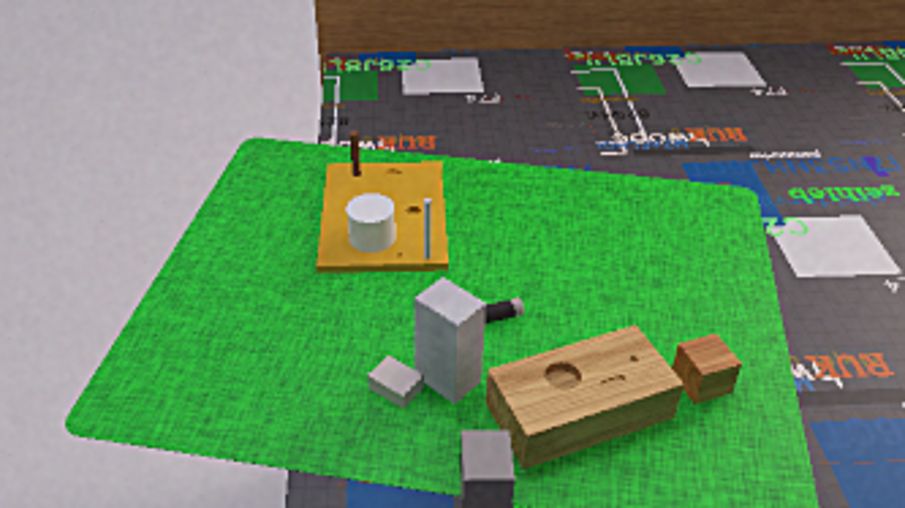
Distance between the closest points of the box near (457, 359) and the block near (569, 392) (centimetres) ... 1.7
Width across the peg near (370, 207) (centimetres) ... 4.6
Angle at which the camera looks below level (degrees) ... 40
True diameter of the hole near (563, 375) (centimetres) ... 2.9
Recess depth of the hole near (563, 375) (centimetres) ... 1.1
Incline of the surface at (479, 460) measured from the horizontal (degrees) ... 0
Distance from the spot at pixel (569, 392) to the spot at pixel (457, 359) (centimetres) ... 9.0
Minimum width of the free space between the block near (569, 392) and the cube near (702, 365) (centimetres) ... 2.3
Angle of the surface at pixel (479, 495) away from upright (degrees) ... 0
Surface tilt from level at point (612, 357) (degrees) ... 0
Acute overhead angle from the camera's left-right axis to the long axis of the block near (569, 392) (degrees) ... 23
